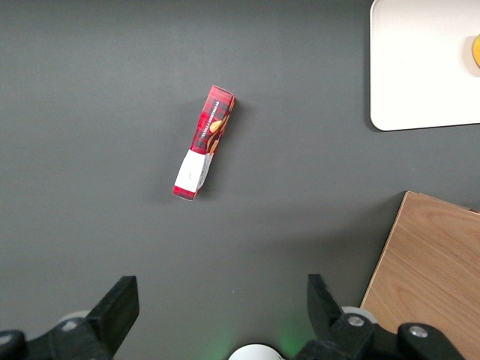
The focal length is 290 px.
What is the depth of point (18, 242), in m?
0.664
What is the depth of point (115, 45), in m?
0.586
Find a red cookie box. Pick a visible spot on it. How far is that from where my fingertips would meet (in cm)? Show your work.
Where the fingertips would meet: at (220, 277), depth ≈ 16.3 cm
Red cookie box: at (203, 142), depth ≈ 54.0 cm
Forward = object depth − fingertip depth = 54.0 − 16.3 = 37.7 cm
Right of the fingertips ≈ -5.9 cm
Down from the fingertips ≈ -12.9 cm
Straight-line distance = √(forward² + right² + down²) = √(37.7² + (-5.9)² + (-12.9)²) = 40.3 cm
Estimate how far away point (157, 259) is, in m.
0.672
